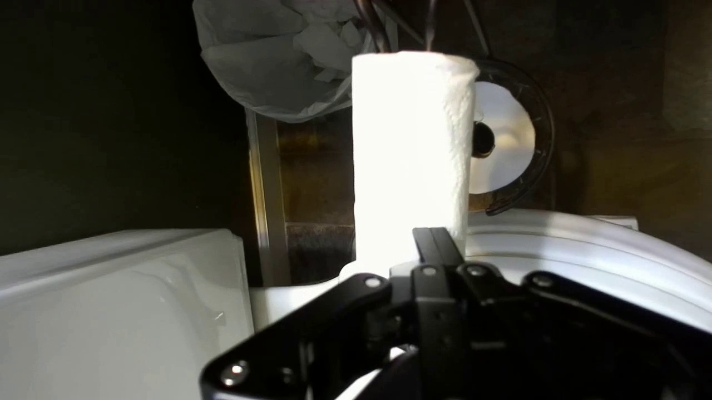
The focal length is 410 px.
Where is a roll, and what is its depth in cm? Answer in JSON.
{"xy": [408, 150], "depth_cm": 17.0}
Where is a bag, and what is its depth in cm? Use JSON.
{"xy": [261, 61], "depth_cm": 66.2}
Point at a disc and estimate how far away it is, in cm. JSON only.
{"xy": [510, 133], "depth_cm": 47.1}
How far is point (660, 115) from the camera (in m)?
0.649
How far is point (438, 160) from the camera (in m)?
0.171
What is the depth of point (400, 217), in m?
0.177
